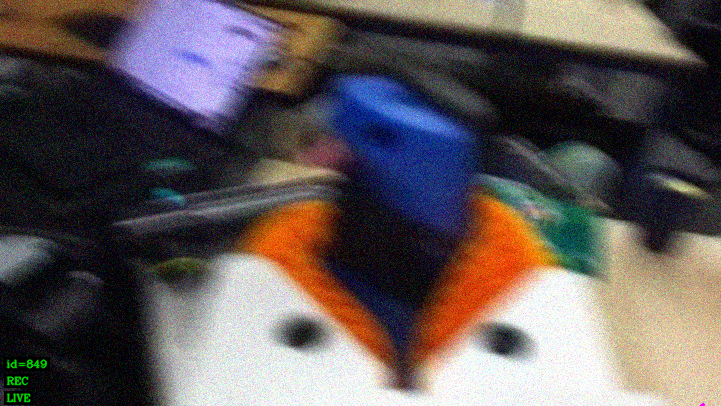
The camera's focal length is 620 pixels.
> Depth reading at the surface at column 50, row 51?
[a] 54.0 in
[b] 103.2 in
a
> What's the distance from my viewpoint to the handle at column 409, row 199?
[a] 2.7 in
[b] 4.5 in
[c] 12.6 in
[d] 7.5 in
b
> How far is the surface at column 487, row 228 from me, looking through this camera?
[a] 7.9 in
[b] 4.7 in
b
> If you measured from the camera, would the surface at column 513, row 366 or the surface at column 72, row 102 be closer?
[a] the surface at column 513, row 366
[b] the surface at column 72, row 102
a
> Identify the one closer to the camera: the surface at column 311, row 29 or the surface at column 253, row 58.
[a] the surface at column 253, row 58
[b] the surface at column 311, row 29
a
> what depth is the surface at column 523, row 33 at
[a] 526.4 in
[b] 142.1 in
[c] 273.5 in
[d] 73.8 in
d
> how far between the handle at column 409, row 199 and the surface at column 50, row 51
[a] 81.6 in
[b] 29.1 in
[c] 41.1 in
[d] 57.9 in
d
